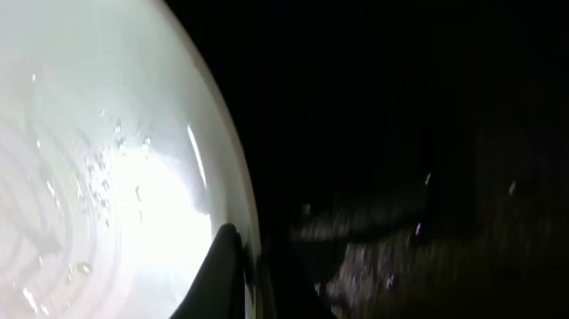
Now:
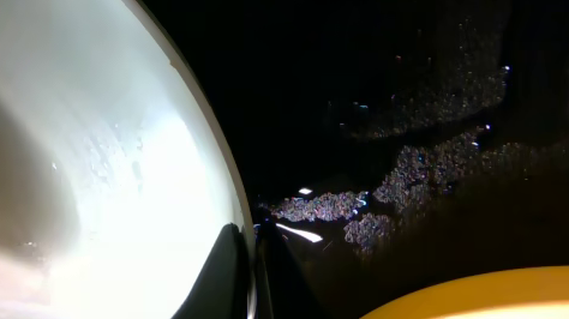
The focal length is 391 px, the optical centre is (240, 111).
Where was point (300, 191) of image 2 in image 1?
moved
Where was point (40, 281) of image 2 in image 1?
out of view
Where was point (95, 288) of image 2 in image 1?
out of view
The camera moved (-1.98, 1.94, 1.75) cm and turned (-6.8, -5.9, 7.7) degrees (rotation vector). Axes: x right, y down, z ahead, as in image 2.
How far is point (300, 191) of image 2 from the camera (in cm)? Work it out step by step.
Match in image 1: it moved, so can't triangulate
Depth ≈ 9.9 cm
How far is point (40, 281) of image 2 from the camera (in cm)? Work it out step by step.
Match in image 1: out of view, so can't triangulate
Depth ≈ 11.9 cm
